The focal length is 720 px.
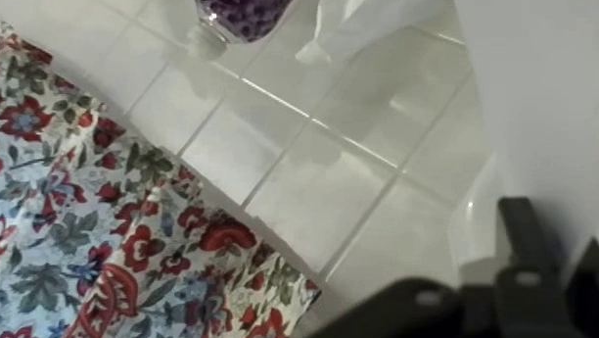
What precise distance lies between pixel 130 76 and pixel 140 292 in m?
0.38

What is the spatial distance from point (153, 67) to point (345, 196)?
34.9cm

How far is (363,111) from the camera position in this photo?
595 mm

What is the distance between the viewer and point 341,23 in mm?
407

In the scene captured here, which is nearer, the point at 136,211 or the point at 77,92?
the point at 136,211

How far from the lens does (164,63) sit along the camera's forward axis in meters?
0.82

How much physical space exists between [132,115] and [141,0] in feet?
0.53

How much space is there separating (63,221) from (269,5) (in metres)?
0.23

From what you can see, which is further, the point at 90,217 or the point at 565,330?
the point at 90,217

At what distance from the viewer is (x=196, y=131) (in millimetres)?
741

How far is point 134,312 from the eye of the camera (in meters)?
0.53

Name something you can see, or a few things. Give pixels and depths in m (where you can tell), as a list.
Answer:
- pitcher (569, 57)
- curtain (1, 273): 0.591 m

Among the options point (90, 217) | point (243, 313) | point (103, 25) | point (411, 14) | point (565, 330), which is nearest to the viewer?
point (565, 330)

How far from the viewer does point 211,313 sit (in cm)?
51.5

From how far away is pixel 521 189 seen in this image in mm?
166

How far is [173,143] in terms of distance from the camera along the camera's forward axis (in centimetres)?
75.6

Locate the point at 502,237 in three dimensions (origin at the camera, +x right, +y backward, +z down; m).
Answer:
(0.046, -0.159, 0.016)

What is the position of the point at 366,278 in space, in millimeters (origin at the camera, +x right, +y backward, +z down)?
(50, -529, 81)
